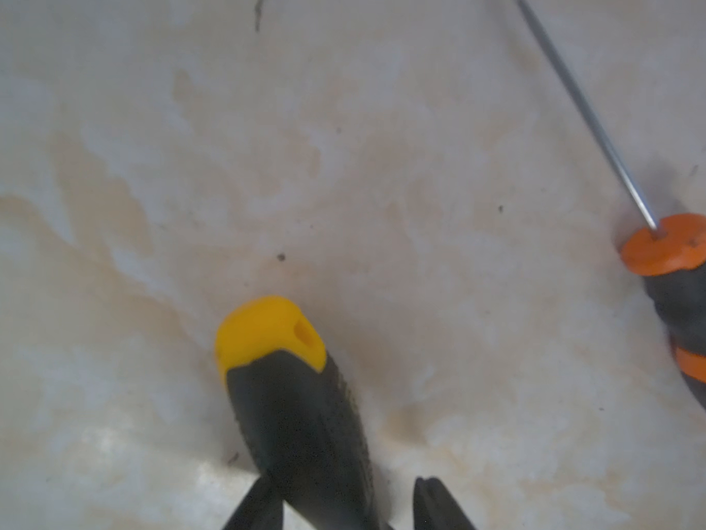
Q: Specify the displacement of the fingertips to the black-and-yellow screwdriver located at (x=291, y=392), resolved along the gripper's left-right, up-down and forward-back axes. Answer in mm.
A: left: 9, up: 38 and back: 8
